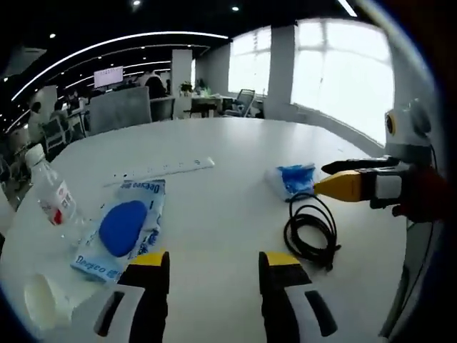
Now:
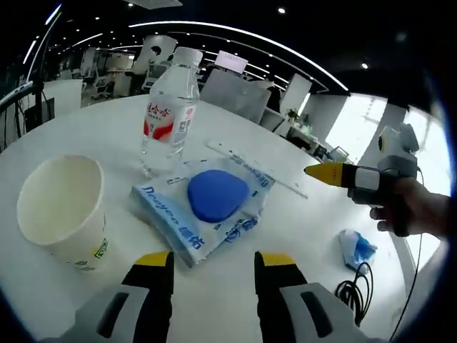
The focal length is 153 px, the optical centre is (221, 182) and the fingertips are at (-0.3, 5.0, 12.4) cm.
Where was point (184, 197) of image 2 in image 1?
[103, 247]
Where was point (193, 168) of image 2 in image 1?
[97, 219]
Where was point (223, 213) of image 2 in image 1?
[131, 241]
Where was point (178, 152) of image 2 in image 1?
[78, 219]
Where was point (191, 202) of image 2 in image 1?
[108, 248]
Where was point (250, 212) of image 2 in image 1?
[150, 226]
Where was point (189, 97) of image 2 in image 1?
[52, 183]
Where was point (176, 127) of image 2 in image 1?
[61, 209]
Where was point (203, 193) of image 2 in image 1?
[112, 234]
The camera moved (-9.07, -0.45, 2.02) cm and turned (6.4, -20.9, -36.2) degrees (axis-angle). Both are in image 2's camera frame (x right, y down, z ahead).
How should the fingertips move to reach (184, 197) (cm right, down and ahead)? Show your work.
In image 1: (103, 247)
Lens distortion: too large to triangulate
Estimated depth ≈ 19.1 cm
Right of the camera ≈ -4.7 cm
Down from the camera ≈ 2.0 cm
Offset = (right, down, depth) - fingertips = (-4.7, 2.0, 19.1) - (-0.3, 5.0, 12.4) = (-4.4, -3.0, 6.7) cm
Is that point where the fingertips would close? no
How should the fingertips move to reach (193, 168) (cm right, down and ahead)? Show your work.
In image 1: (97, 219)
Lens distortion: too large to triangulate
Estimated depth ≈ 24.4 cm
Right of the camera = (x - centre x) × depth / focal length = (193 - 221) × 24.4 / 153 = -4.5 cm
Down from the camera = (y - centre y) × depth / focal length = (168 - 182) × 24.4 / 153 = -2.2 cm
Offset = (right, down, depth) - fingertips = (-4.5, -2.2, 24.4) - (-0.3, 5.0, 12.4) = (-4.2, -7.2, 12.0) cm
Is that point where the fingertips would close? no
